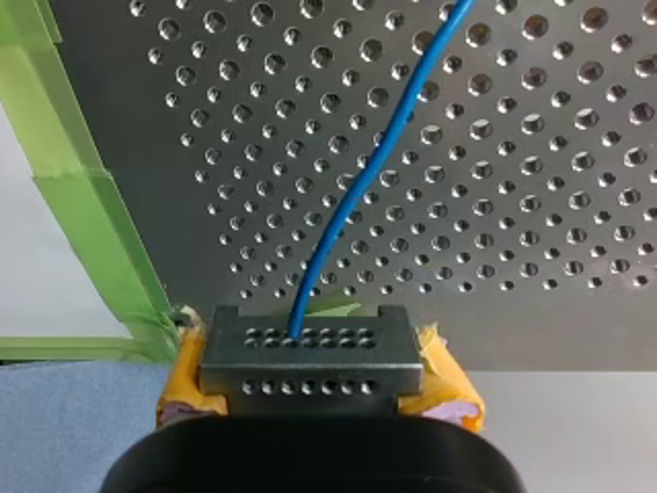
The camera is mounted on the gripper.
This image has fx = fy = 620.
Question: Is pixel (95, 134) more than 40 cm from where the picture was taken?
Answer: no

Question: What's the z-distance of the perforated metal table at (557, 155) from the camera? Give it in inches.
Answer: 11 in

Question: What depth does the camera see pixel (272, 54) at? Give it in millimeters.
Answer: 257 mm

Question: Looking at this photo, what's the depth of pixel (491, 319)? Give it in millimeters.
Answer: 339 mm

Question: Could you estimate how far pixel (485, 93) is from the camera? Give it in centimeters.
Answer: 26 cm

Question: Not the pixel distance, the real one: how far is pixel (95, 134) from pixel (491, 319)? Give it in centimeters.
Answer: 23 cm

